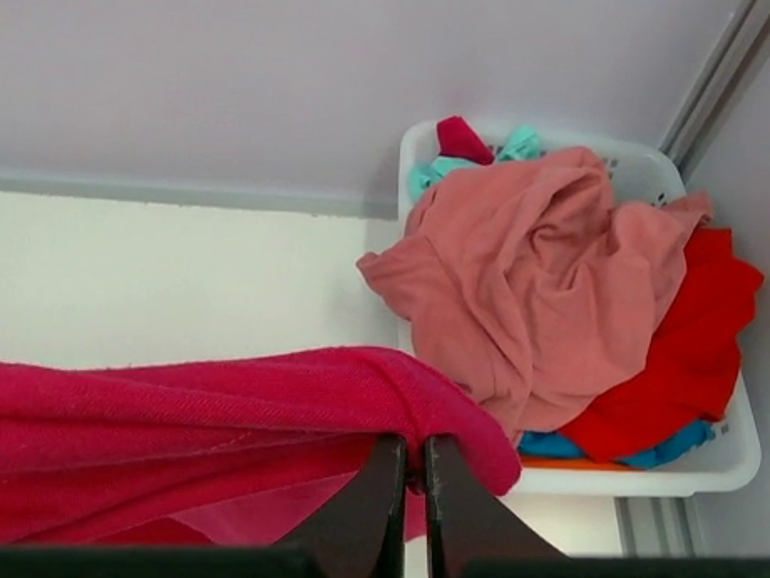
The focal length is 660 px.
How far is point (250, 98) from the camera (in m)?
0.577
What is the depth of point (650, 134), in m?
0.626
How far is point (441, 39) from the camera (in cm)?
53.5
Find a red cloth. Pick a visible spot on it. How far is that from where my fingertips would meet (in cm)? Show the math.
Where the fingertips would meet: at (415, 435), depth ≈ 14.9 cm
Red cloth: at (683, 386), depth ≈ 47.7 cm
Ahead = object depth - fingertip depth = 47.7 - 14.9 = 32.8 cm
Right of the fingertips ≈ 18.9 cm
Down from the fingertips ≈ 0.4 cm
Straight-line distance = √(ahead² + right² + down²) = √(32.8² + 18.9² + 0.4²) = 37.9 cm
